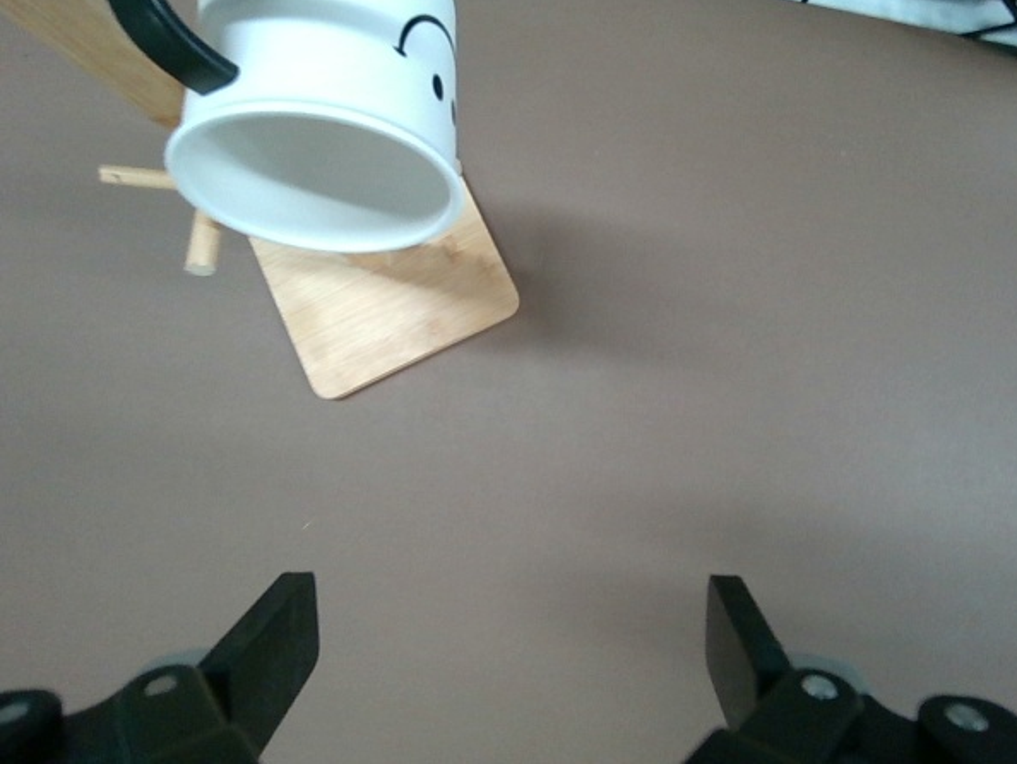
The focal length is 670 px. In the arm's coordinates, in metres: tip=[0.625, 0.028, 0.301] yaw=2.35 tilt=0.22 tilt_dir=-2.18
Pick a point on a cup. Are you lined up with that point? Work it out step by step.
Cup: at (314, 139)
Where the gripper would land: (559, 505)
Offset right in the picture ≈ -0.075 m
Offset up in the picture ≈ 0.152 m
Picture right, in the arm's axes = (cos(yaw), sin(yaw)) = (cos(2.35), sin(2.35)) = (-0.703, 0.711)
Picture up, in the arm's axes = (-sin(yaw), cos(yaw)) = (-0.711, -0.703)
Move = offset right × picture right + offset up × picture up = -0.075 × (-0.703, 0.711) + 0.152 × (-0.711, -0.703) = (-0.055, -0.160) m
New position = tip + move = (0.625, 0.028) + (-0.055, -0.160) = (0.570, -0.132) m
Distance to move = √((-0.055)² + (-0.160)²) = 0.169 m
Lined up (within 0.02 m)? 0.169 ≥ 0.02, so no
